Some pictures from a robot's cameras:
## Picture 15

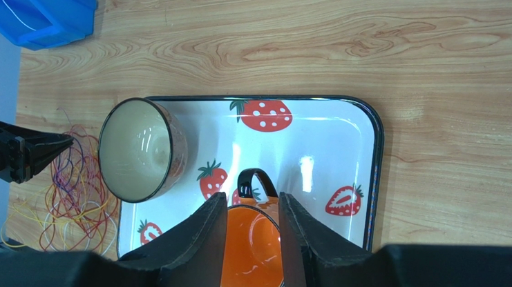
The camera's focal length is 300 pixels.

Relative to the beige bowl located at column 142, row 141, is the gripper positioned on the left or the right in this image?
Right.
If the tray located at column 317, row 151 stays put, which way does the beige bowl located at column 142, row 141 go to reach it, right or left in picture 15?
Right.
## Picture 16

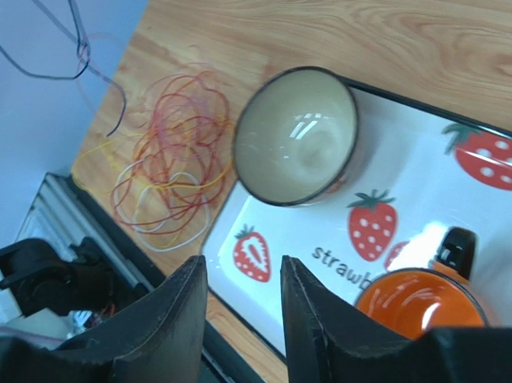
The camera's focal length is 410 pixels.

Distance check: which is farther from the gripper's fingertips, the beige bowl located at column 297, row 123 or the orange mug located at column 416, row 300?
The beige bowl.
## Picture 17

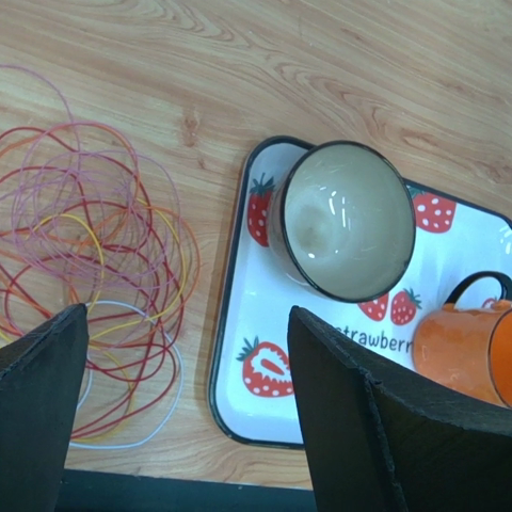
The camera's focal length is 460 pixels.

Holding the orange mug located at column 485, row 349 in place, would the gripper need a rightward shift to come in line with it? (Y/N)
Y.
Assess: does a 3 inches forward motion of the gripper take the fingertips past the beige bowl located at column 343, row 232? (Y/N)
N.
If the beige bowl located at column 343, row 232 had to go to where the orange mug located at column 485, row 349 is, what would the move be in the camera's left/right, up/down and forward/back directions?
4.2 inches right, 3.9 inches down, 1.6 inches back.
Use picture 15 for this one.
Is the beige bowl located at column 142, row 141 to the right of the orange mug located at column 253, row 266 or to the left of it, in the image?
Left.
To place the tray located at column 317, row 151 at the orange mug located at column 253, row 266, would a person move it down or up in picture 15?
Down.
